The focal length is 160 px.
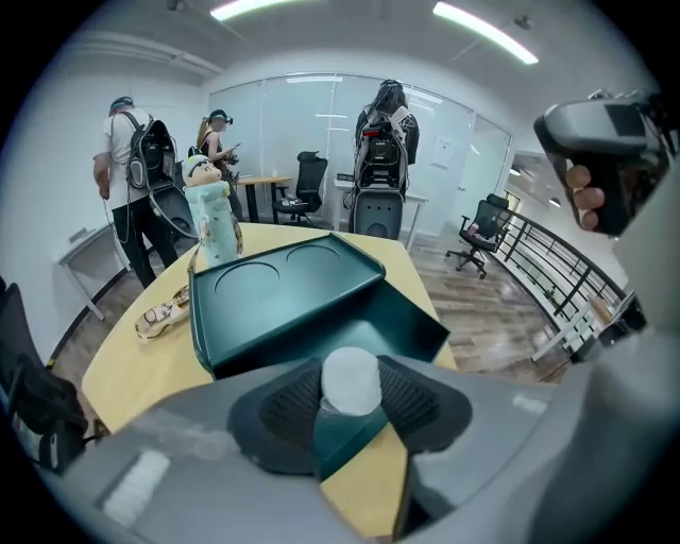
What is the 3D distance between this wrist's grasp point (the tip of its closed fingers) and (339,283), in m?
0.100

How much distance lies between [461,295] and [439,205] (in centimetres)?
166.1

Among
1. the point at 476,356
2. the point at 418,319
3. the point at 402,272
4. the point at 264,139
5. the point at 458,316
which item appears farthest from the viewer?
the point at 264,139

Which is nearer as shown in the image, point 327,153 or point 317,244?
point 317,244

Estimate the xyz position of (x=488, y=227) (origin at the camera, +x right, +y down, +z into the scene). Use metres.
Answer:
(1.873, -0.635, 1.599)

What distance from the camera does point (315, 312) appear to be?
0.160 meters

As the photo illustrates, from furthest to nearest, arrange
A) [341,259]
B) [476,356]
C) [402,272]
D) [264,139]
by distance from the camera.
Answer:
[264,139]
[476,356]
[402,272]
[341,259]

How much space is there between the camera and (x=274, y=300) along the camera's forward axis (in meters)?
0.161

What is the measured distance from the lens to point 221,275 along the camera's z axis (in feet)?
0.554

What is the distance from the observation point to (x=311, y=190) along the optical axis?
5.385 feet

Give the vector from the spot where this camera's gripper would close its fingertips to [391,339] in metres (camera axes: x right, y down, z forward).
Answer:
(0.061, 0.035, 0.103)

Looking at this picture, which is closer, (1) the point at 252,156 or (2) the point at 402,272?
(2) the point at 402,272

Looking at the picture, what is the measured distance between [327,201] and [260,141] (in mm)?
1389

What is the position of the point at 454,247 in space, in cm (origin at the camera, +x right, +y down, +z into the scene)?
(182.3, -49.3, 229.5)

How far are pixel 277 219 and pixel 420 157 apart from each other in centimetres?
228.5

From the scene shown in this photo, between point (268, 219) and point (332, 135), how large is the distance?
5.301 feet

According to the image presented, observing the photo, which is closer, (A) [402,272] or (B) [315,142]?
(A) [402,272]

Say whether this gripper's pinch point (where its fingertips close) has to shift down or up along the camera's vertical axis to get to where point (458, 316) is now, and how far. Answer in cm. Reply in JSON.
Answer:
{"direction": "down", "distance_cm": 27.3}

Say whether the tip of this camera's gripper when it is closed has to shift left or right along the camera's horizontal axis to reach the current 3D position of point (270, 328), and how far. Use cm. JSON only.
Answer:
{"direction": "left", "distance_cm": 7.4}

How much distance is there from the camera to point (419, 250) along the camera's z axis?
80.84 inches

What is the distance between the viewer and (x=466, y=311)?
1196mm

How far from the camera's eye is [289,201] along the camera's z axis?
1.722 m

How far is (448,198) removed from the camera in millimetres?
2159

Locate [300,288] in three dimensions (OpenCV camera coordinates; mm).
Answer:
(-48, 13, 179)

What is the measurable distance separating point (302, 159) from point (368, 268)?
2.105 metres

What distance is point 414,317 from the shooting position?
0.196 m

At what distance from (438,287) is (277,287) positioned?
1.624m
